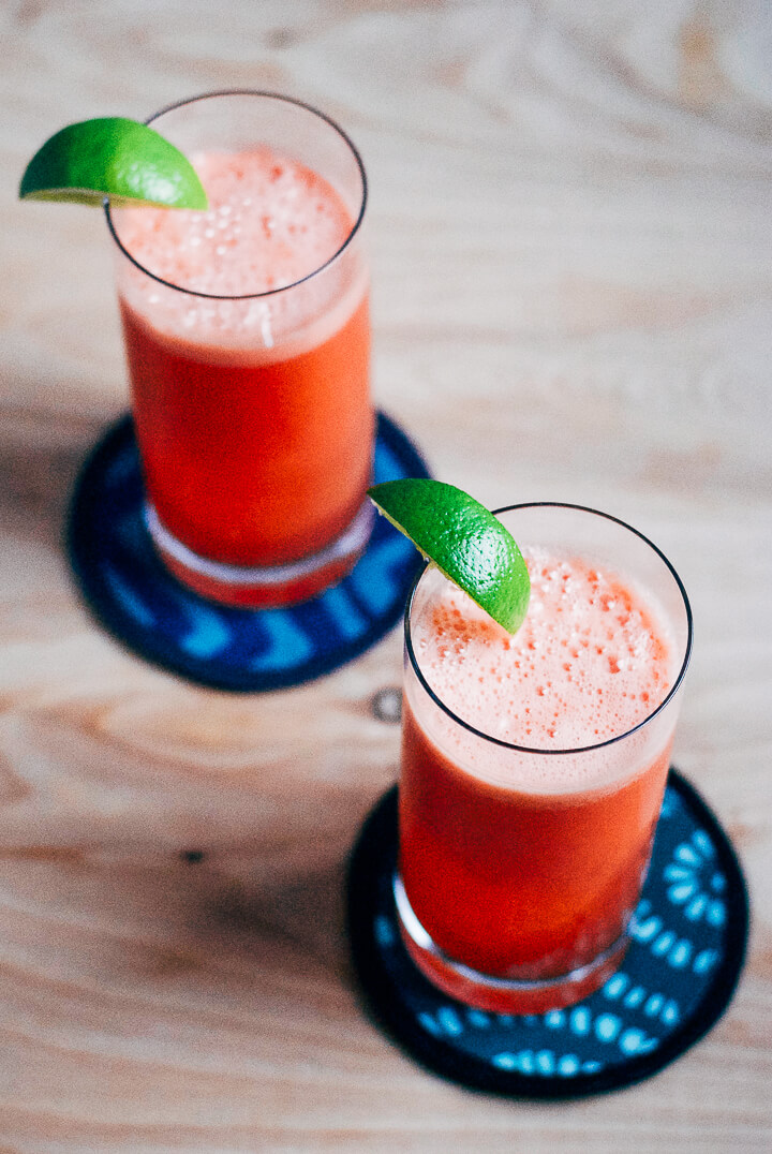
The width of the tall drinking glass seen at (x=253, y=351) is sixty-seven millimetres.
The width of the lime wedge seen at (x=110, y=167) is twenty-two millimetres.
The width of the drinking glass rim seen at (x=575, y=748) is sixty-one millimetres.
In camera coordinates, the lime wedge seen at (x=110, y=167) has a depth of five hundred twenty-one millimetres.
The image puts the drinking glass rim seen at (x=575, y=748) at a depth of four hundred sixty-five millimetres.
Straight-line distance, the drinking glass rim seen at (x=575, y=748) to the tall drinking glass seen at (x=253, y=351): one hundred forty-nine millimetres.
